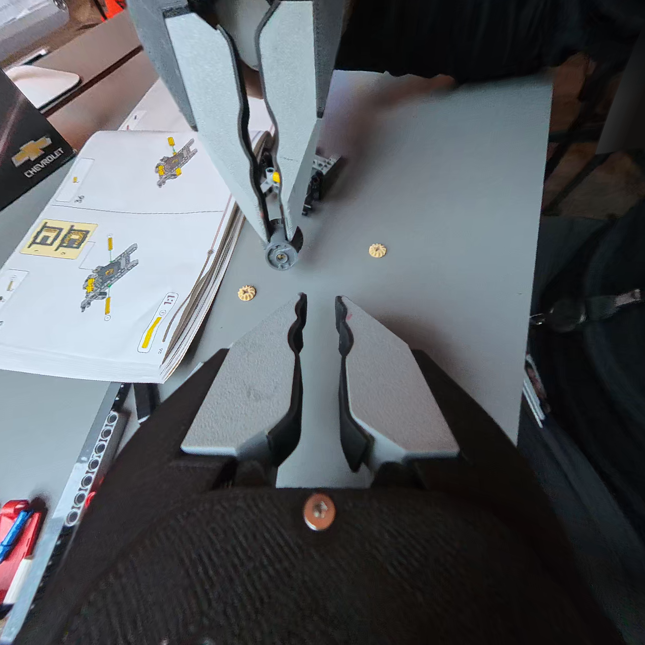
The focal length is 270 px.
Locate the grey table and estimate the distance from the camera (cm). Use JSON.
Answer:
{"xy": [436, 209], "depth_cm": 22.4}

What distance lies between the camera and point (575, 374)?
0.243 meters

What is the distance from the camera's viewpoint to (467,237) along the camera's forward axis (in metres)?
0.209

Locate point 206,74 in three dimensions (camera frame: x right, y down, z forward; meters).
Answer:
(-0.054, -0.114, 0.125)

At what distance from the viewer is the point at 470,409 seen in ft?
0.242

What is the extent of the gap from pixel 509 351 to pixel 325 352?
0.114 m

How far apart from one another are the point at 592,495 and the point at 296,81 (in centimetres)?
35.1

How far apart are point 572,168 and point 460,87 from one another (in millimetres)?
1303

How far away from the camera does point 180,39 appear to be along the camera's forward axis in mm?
119

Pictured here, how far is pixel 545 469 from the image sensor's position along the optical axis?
0.232m

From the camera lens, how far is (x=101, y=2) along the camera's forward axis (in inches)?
79.76

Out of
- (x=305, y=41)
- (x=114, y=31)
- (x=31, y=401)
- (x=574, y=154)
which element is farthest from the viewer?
(x=574, y=154)

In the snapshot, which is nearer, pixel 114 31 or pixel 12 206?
pixel 12 206

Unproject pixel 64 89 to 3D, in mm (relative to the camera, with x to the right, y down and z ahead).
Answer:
(-364, -329, 382)

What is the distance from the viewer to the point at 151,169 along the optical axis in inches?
10.60

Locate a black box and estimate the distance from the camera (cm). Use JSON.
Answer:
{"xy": [28, 157], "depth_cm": 27.6}

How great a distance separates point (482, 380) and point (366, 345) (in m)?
0.104

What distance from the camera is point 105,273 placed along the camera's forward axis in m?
0.221

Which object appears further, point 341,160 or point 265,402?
point 341,160

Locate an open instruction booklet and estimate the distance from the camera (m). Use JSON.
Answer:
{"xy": [104, 244], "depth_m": 0.235}
